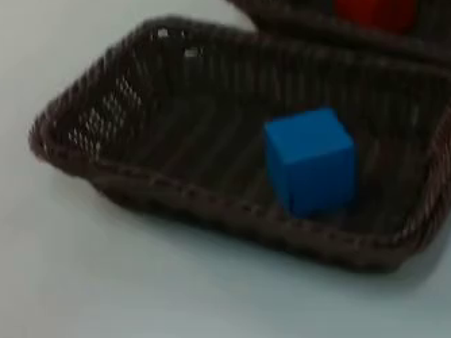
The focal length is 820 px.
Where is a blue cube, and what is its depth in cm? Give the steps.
Location: (309, 146)
Edges: (299, 113), (324, 210)
Size in pixels = sqrt((324 - 299)**2 + (210 - 113)**2) = 100 px
Physical size ~ 6.9 cm
Depth = focal length * physical size / size in pixels = 820 * 6.9 / 100 = 56.6 cm
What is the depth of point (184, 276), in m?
0.551
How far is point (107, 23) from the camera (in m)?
0.798
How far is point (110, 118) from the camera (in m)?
0.630
